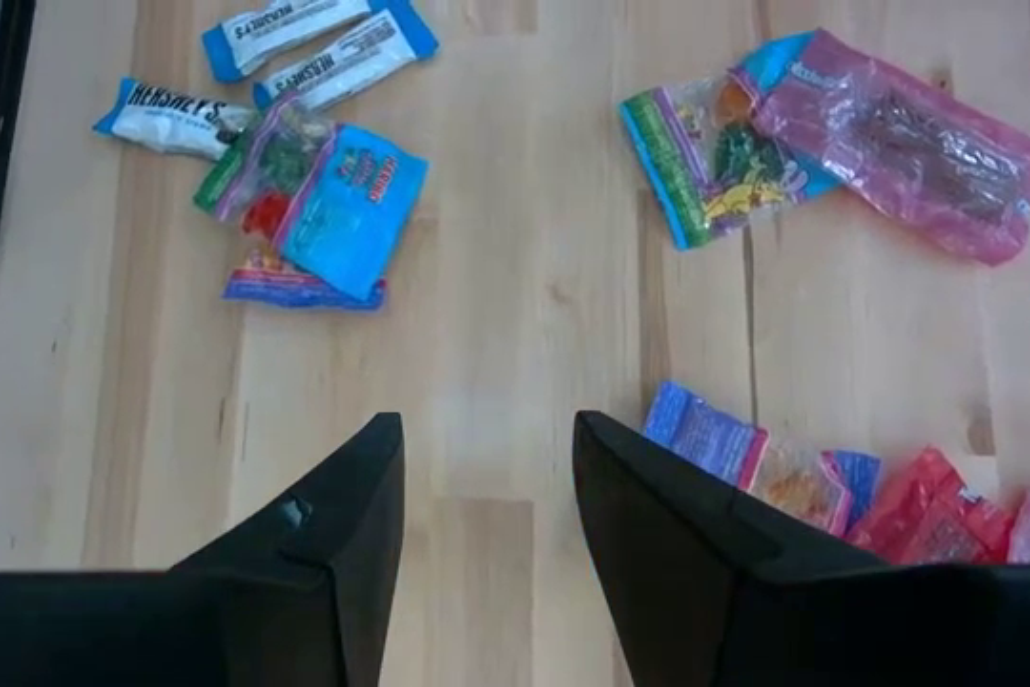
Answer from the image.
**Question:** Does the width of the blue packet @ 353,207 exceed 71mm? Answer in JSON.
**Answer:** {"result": false}

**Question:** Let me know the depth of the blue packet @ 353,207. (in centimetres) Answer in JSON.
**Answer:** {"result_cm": 27}

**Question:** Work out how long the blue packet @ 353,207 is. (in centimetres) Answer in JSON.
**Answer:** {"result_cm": 7}

